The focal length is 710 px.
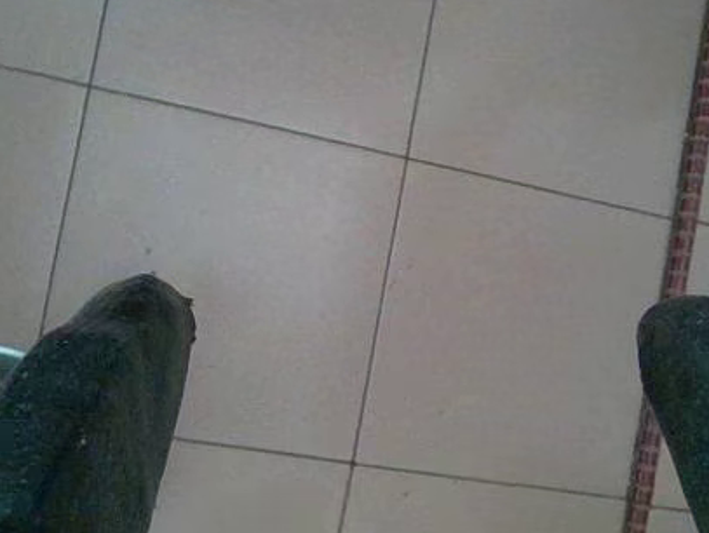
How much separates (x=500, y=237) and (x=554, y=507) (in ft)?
0.967

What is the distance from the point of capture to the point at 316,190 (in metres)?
0.679

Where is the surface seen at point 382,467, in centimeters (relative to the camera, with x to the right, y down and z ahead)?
(2.7, 20.1, 69.4)

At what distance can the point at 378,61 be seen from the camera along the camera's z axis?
2.284 ft

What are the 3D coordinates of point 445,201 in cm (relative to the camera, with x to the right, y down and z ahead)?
(9.1, -6.7, 71.2)

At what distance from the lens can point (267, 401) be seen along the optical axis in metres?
0.666

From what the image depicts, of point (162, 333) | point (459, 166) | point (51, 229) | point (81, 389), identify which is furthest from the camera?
point (459, 166)

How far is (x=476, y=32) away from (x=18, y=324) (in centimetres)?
52.9

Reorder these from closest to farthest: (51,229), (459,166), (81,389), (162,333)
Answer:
(81,389) < (162,333) < (51,229) < (459,166)

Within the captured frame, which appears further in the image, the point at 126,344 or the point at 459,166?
the point at 459,166

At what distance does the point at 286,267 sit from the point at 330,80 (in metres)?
0.188

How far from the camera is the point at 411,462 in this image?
0.700 meters

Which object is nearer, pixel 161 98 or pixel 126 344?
pixel 126 344

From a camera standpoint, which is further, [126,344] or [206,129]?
[206,129]

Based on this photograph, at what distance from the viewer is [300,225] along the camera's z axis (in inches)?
26.56

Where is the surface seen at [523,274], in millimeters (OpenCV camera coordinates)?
(176, 8, 732)

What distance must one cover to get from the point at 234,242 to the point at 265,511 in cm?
26.0

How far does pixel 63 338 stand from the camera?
0.075 m

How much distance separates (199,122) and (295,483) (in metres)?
0.358

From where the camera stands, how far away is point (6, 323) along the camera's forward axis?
0.606 m

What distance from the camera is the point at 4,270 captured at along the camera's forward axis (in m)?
0.606

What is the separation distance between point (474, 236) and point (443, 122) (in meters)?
0.120

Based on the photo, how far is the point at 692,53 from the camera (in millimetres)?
788
